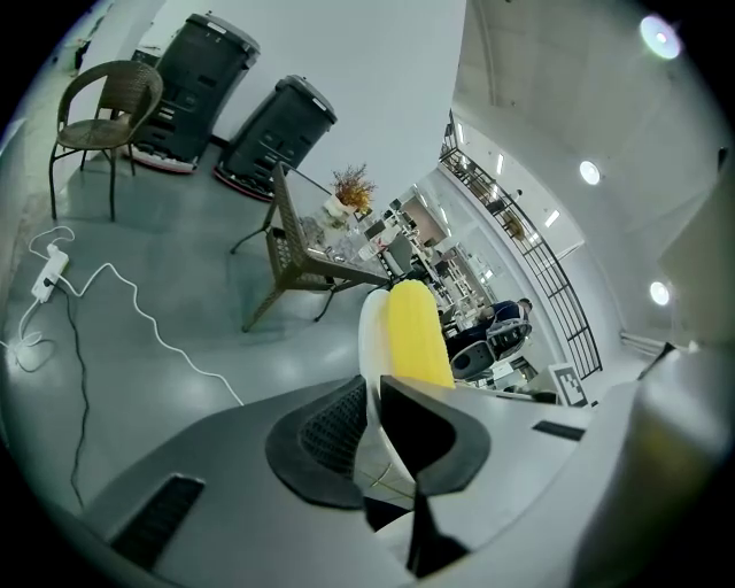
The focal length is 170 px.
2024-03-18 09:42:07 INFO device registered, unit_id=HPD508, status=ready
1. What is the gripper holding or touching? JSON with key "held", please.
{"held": "a white object with a bumpy yellow part, like a toy corn cob"}
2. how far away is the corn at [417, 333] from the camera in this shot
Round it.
around 13 cm
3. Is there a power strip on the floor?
Yes, on the left.
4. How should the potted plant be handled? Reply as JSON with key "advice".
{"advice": "Grip the pot rather than the foliage, and keep it upright."}
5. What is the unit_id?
HPD508
